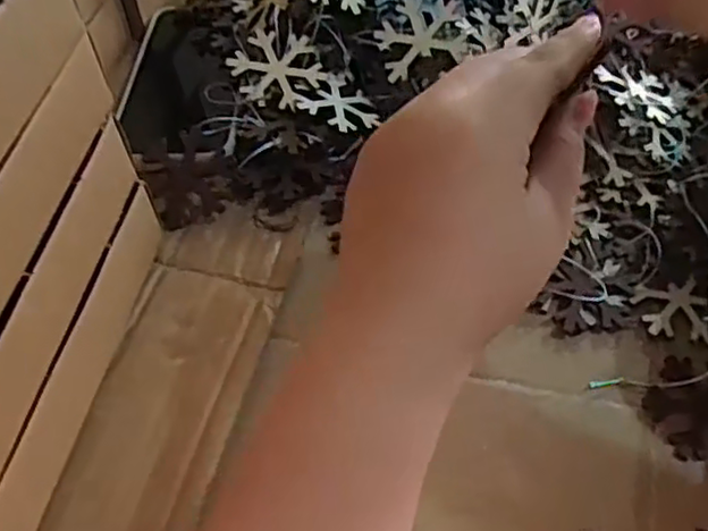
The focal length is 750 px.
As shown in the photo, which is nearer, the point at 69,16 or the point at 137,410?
the point at 69,16

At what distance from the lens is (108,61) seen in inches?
19.08

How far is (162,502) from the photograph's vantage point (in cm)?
33.0

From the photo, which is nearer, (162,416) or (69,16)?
(69,16)

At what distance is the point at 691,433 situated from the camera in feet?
1.14

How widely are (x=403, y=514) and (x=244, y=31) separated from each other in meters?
0.33

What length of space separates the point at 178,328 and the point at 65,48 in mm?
144

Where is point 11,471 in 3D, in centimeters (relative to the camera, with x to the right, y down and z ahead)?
(-13.1, 7.9, 29.3)

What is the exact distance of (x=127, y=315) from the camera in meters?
0.38

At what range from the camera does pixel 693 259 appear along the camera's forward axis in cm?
39.1

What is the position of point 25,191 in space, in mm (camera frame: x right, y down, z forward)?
(-123, -28, 286)

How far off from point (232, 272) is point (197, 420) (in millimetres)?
87

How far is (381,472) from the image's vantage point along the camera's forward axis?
24.6cm

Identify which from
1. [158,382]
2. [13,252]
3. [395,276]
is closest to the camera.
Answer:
[395,276]

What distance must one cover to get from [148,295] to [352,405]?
0.18 m

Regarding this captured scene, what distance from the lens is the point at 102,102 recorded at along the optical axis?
1.116 feet

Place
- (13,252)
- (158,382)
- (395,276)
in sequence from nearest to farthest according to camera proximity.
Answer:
(395,276), (13,252), (158,382)

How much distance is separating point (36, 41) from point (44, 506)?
0.611 feet

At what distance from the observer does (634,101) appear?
0.42 meters

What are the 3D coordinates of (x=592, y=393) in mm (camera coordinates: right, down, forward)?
(117, 62, 362)

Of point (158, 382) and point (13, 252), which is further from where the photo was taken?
point (158, 382)

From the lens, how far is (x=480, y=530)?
32.3 centimetres

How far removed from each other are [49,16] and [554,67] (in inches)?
7.47
